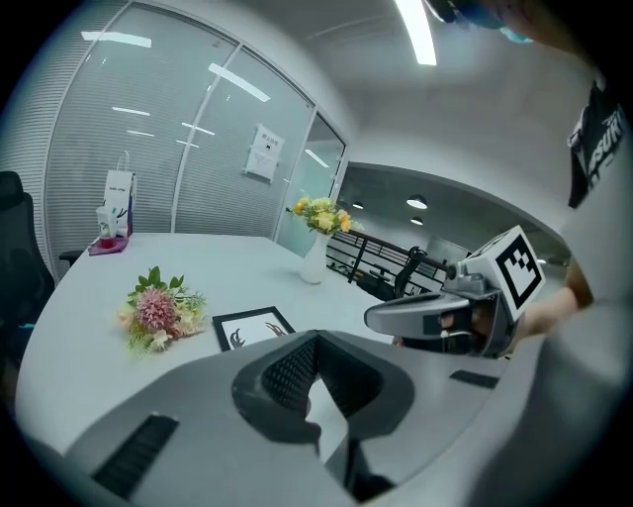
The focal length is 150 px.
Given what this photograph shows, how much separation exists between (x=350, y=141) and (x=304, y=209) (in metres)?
2.613

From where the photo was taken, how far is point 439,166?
159.0cm

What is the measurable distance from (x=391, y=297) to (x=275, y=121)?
221.1 centimetres

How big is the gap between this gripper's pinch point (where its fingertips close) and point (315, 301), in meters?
0.371

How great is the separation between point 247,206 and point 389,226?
4.467m

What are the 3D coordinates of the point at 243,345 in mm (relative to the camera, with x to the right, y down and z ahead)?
(-135, 169, 238)

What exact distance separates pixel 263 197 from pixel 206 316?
1.510 m

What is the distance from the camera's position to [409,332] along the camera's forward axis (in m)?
0.109

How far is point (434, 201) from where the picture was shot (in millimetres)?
3616

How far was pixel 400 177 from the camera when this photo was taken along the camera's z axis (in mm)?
3754

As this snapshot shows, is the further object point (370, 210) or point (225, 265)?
point (370, 210)

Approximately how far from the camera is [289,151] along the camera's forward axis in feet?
4.936

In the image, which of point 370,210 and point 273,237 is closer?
point 273,237

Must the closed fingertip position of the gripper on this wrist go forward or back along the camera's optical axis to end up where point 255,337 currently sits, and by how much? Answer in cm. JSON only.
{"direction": "forward", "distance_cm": 15.8}

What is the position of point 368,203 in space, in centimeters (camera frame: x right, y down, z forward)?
(173.0, -169.3, 464.8)

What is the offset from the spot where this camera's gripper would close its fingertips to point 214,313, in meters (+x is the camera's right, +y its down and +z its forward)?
(-0.238, 0.080, 0.176)

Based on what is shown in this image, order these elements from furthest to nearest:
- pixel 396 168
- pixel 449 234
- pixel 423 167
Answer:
pixel 449 234 → pixel 396 168 → pixel 423 167

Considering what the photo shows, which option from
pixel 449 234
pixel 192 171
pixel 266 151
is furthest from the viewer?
pixel 449 234

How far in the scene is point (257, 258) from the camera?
2.183ft

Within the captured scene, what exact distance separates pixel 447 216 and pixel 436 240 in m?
0.893

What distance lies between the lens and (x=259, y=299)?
39.3cm

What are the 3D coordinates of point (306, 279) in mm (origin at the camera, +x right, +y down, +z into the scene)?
(-39, 99, 578)

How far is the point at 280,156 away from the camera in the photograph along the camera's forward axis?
4.793 feet

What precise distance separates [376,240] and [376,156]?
1.425 meters

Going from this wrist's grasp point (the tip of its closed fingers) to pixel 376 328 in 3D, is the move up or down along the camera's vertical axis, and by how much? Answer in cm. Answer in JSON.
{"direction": "down", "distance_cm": 1.9}

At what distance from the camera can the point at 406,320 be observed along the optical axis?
11.5 centimetres

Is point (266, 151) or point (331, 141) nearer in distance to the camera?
point (266, 151)
